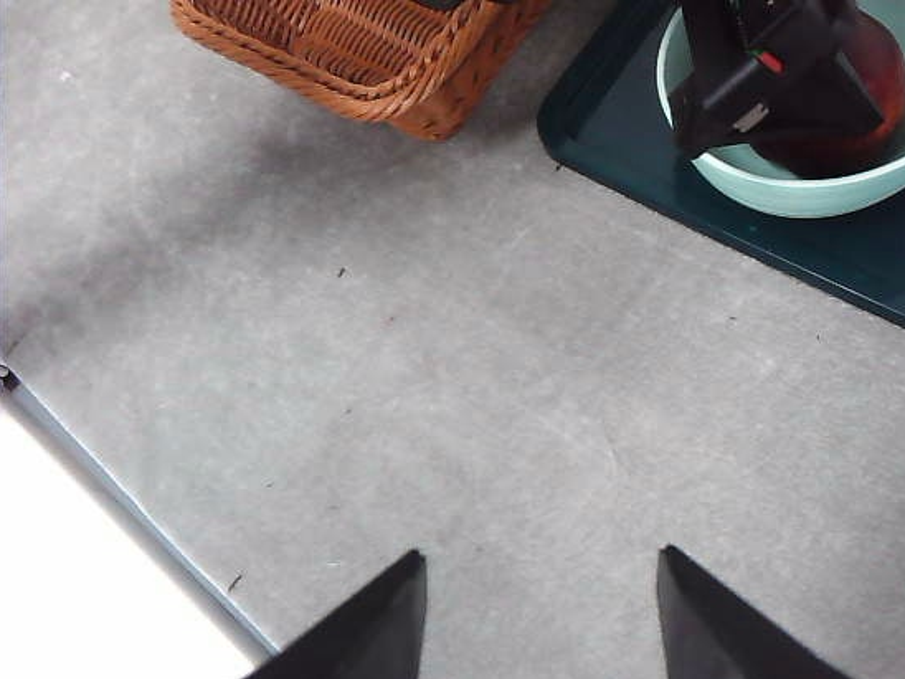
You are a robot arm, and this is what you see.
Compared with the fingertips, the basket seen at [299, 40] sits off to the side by 139 millimetres to the left.
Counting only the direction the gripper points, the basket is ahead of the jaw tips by 377 millimetres.
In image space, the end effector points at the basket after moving up.
